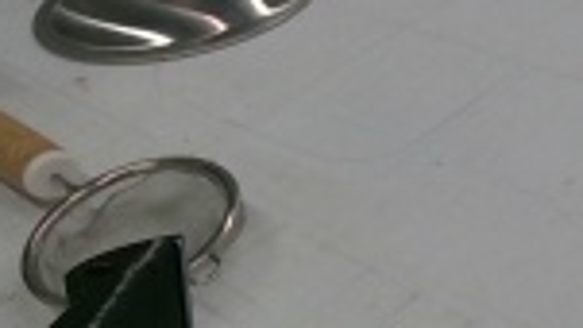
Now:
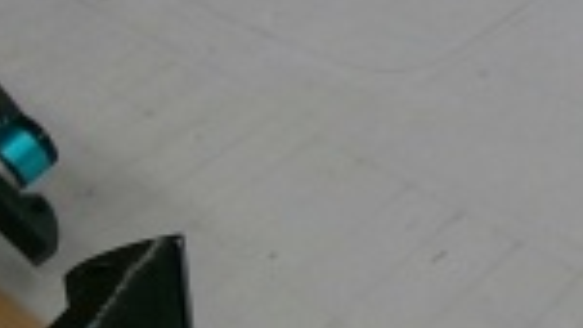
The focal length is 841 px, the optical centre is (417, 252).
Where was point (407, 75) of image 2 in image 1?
[368, 164]
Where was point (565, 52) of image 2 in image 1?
[514, 142]
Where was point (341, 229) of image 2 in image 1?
[306, 310]
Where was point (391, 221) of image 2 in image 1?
[352, 303]
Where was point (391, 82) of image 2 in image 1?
[354, 171]
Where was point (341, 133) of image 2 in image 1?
[307, 219]
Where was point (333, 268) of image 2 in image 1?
out of view
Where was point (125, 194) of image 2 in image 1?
hidden
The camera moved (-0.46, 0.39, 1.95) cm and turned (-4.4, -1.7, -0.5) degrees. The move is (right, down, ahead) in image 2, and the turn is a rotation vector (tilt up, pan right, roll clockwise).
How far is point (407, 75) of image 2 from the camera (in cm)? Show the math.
Match in image 1: (368, 164)
Lens distortion: small
Without the rotation = (368, 164) rotated by (4.4, 1.7, 0.5) degrees = (394, 98)
Parallax in y = 98 - 75 = 23 px
Pixels from centre = 98 - 252 = -154 px
Depth = (focal length × move down - pixels from centre × move ahead) / parallax = (841 × 0.39 - (-154) × 1.95) / 23 = (327.99 - (-300.3)) / 23 = 628.29 / 23 = 27.3 cm
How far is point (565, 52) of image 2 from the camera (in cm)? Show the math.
Match in image 1: (514, 142)
Lens distortion: small
Without the rotation = (514, 142) rotated by (4.4, 1.7, 0.5) degrees = (542, 76)
Parallax in y = 76 - 52 = 24 px
Pixels from centre = 76 - 252 = -176 px
Depth = (focal length × move down - pixels from centre × move ahead) / parallax = (841 × 0.39 - (-176) × 1.95) / 24 = (327.99 - (-343.2)) / 24 = 671.19 / 24 = 28.0 cm
